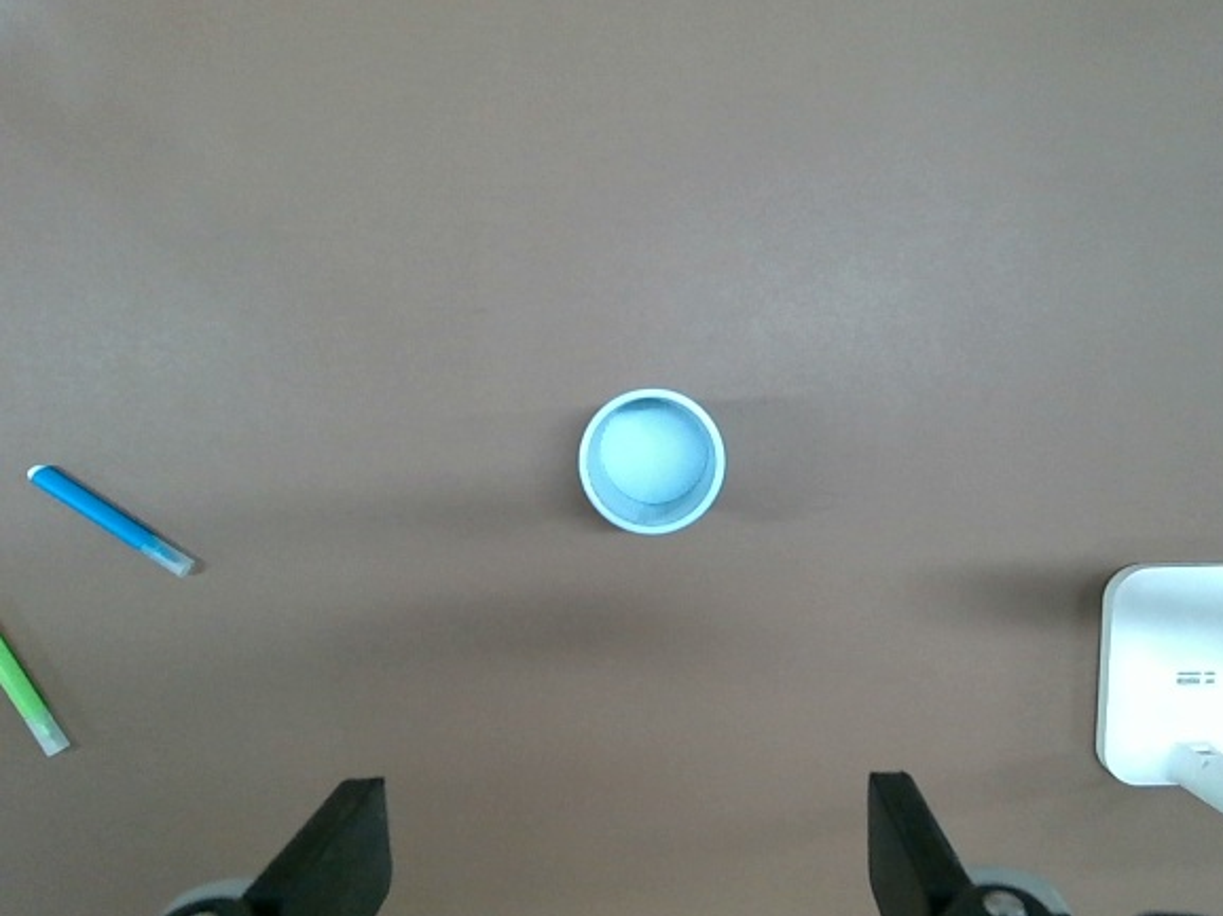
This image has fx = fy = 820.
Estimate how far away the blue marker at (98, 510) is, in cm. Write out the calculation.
True size ≈ 13.4 cm
Edge pixels: (31, 467), (192, 570)
Apparent size = √((192 - 31)² + (570 - 467)²) = 191 px
Distance from the camera = focal length × true size / apparent size = 820 × 13.4 / 191 = 57.5 cm
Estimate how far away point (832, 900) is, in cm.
64.6
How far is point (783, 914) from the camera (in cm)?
64.8
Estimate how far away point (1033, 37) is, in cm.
55.5
